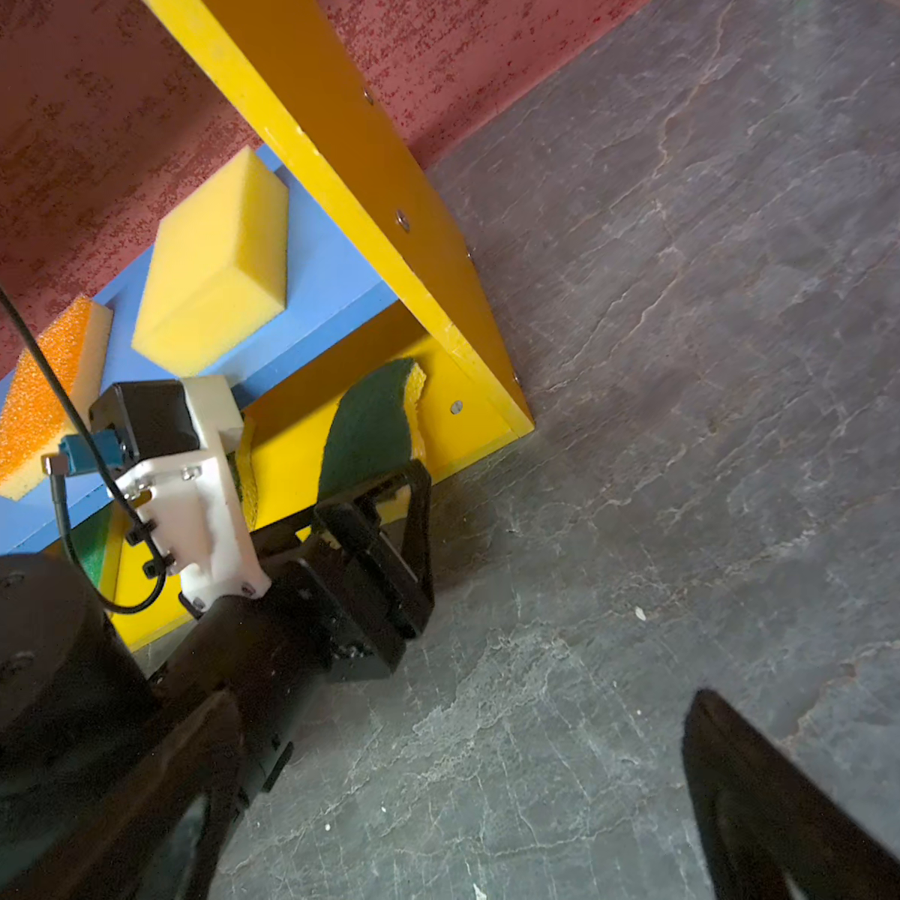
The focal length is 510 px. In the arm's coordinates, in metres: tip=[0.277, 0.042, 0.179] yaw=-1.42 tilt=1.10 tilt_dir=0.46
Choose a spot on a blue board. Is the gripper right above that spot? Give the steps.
Blue board: pixel (340, 292)
Where the gripper would land: (654, 755)
Gap right in the image ≈ -0.069 m
Gap up in the image ≈ 0.159 m
Image right, in the arm's axes = (cos(yaw), sin(yaw)) = (cos(-1.42), sin(-1.42)) = (0.150, -0.989)
Image up, in the arm's axes = (-sin(yaw), cos(yaw)) = (0.989, 0.150)
Move = gap right · image right + gap up · image up = -0.069 · (0.150, -0.989) + 0.159 · (0.989, 0.150) = (0.147, 0.092) m
New position = tip + move = (0.277, 0.042) + (0.147, 0.092) = (0.424, 0.134) m
Distance to move = √(0.147² + 0.092²) = 0.173 m
Lined up (within 0.02 m)? 0.173 ≥ 0.02, so no
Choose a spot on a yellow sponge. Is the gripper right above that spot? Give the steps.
Yellow sponge: pixel (215, 292)
Where the gripper would land: (654, 755)
Gap right in the image ≈ -0.119 m
Gap up in the image ≈ 0.163 m
Image right, in the arm's axes = (cos(yaw), sin(yaw)) = (cos(-1.42), sin(-1.42)) = (0.150, -0.989)
Image up, in the arm's axes = (-sin(yaw), cos(yaw)) = (0.989, 0.150)
Move = gap right · image right + gap up · image up = -0.119 · (0.150, -0.989) + 0.163 · (0.989, 0.150) = (0.143, 0.142) m
New position = tip + move = (0.277, 0.042) + (0.143, 0.142) = (0.420, 0.184) m
Distance to move = √(0.143² + 0.142²) = 0.202 m
Lined up (within 0.02 m)? 0.202 ≥ 0.02, so no
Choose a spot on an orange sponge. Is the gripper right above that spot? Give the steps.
Orange sponge: pixel (35, 423)
Where the gripper would land: (654, 755)
Gap right in the image ≈ -0.275 m
Gap up in the image ≈ 0.150 m
Image right, in the arm's axes = (cos(yaw), sin(yaw)) = (cos(-1.42), sin(-1.42)) = (0.150, -0.989)
Image up, in the arm's axes = (-sin(yaw), cos(yaw)) = (0.989, 0.150)
Move = gap right · image right + gap up · image up = -0.275 · (0.150, -0.989) + 0.150 · (0.989, 0.150) = (0.107, 0.294) m
New position = tip + move = (0.277, 0.042) + (0.107, 0.294) = (0.384, 0.336) m
Distance to move = √(0.107² + 0.294²) = 0.313 m
Lined up (within 0.02 m)? 0.313 ≥ 0.02, so no
